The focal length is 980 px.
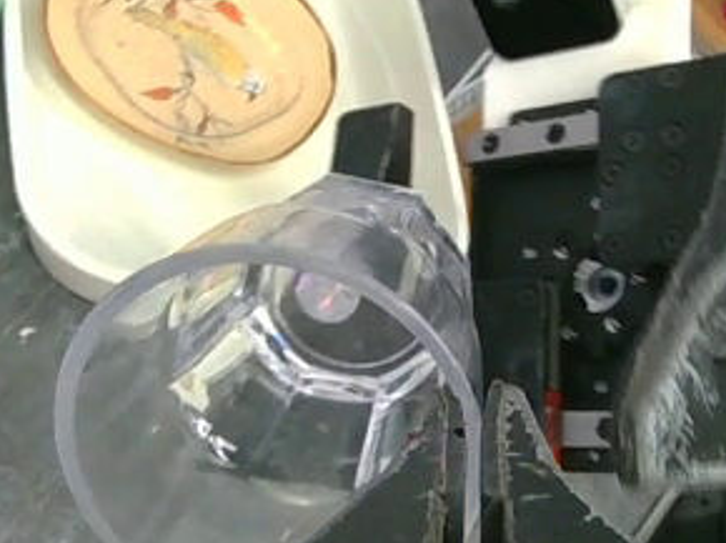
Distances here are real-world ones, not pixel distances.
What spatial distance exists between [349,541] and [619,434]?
73 millimetres

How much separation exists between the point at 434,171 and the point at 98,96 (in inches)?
8.60

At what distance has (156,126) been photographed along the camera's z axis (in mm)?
650

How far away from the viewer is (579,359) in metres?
0.253

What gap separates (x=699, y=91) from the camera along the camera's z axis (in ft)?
0.753

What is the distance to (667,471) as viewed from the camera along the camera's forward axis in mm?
148

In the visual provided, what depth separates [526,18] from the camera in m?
0.273

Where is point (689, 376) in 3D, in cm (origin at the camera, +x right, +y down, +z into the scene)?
(5.5, 1.8, 16.1)

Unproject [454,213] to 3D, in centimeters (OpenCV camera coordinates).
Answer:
(6.0, -3.7, 64.0)

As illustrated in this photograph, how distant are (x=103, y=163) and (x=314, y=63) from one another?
6.89 inches

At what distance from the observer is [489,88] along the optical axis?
28.5cm

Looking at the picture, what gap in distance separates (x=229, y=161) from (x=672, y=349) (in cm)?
52.6

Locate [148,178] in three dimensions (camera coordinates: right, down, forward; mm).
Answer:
(-134, -59, 647)

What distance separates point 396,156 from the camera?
26.5 centimetres

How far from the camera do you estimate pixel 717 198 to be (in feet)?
0.625

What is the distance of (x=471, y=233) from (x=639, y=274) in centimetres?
5.4

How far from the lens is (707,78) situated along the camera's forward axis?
228 mm

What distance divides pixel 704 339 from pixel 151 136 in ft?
1.716
